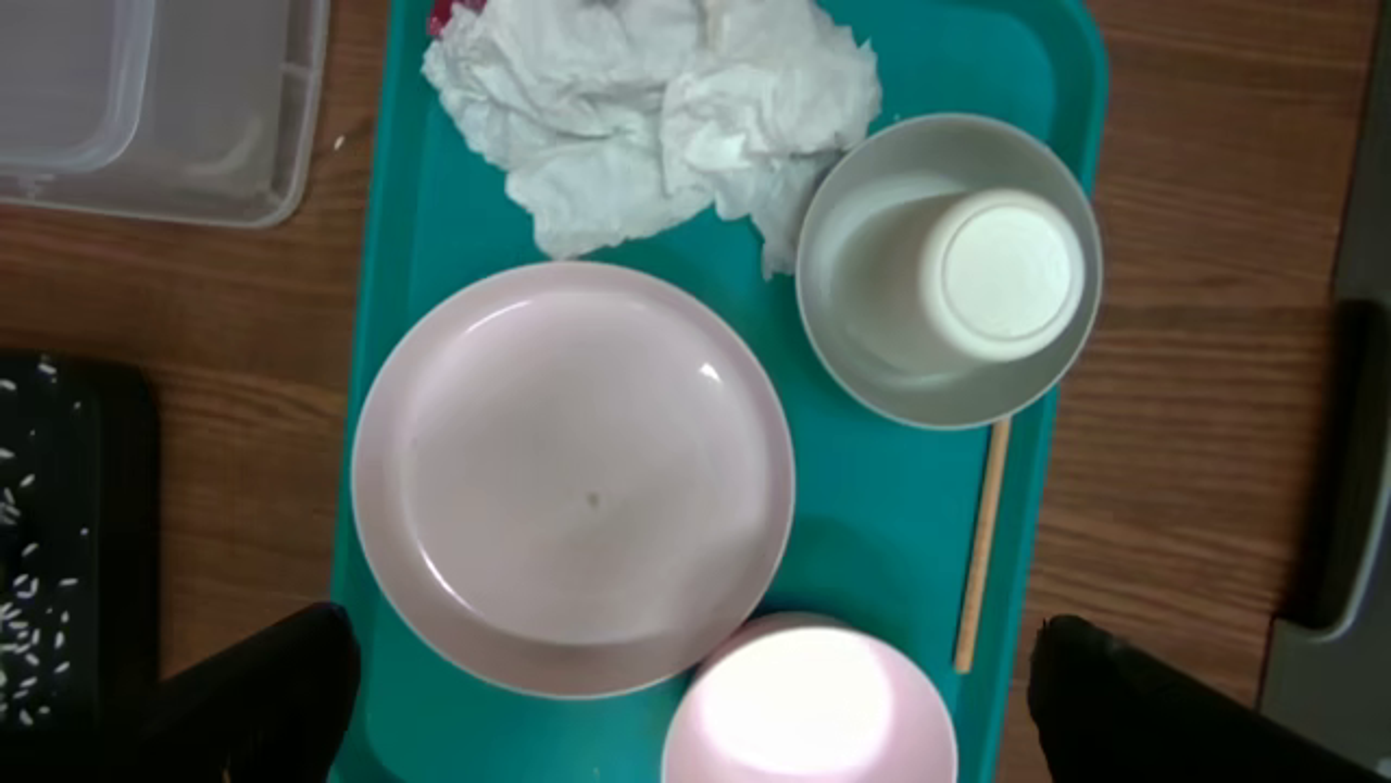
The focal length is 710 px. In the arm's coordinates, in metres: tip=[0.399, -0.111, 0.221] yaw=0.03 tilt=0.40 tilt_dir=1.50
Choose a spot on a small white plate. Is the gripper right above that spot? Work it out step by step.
Small white plate: at (572, 449)
Spot straight below the gripper: (672, 444)
Offset right in the picture ≈ -0.044 m
Offset up in the picture ≈ -0.003 m
Picture right, in the arm's axes = (cos(yaw), sin(yaw)) = (cos(0.03), sin(0.03)) = (1.000, 0.030)
Picture up, in the arm's axes = (-sin(yaw), cos(yaw)) = (-0.030, 1.000)
Move = offset right * picture right + offset up * picture up = -0.044 * (1.000, 0.030) + (-0.003) * (-0.030, 1.000) = (-0.044, -0.004) m
Target = tip + move = (0.399, -0.111) + (-0.044, -0.004) = (0.355, -0.115) m
Distance to move = sqrt((-0.044)^2 + (-0.004)^2) = 0.044 m
Lined up (within 0.02 m)? 0.044 >= 0.02, so no
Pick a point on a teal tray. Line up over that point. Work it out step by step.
Teal tray: at (1003, 57)
Spot straight below the gripper: (672, 444)
Offset right in the picture ≈ 0.142 m
Offset up in the picture ≈ 0.170 m
Picture right, in the arm's axes = (cos(yaw), sin(yaw)) = (cos(0.03), sin(0.03)) = (1.000, 0.030)
Picture up, in the arm's axes = (-sin(yaw), cos(yaw)) = (-0.030, 1.000)
Move = offset right * picture right + offset up * picture up = 0.142 * (1.000, 0.030) + 0.170 * (-0.030, 1.000) = (0.137, 0.174) m
Target = tip + move = (0.399, -0.111) + (0.137, 0.174) = (0.536, 0.063) m
Distance to move = sqrt(0.137^2 + 0.174^2) = 0.221 m
Lined up to begin with (within 0.02 m)? 0.221 >= 0.02, so no
